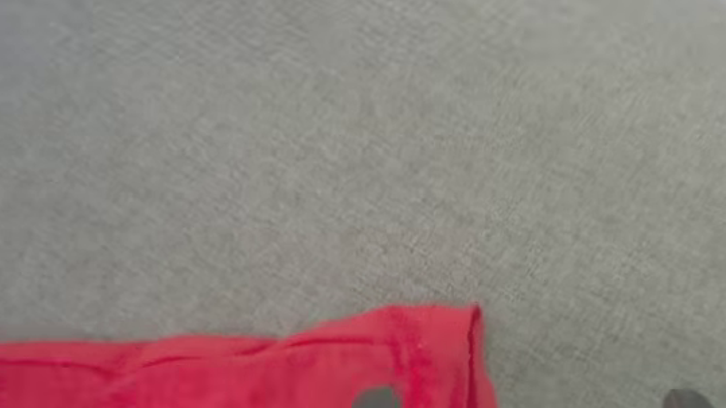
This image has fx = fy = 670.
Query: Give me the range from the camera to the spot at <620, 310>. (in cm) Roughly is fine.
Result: 18 cm
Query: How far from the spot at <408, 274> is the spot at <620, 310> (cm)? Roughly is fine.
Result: 6 cm
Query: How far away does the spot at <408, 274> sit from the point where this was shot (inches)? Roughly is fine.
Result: 8 in
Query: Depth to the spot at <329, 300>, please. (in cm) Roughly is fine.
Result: 20 cm
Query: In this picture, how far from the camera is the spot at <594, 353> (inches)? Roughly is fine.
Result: 7 in
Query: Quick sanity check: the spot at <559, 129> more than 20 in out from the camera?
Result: nope
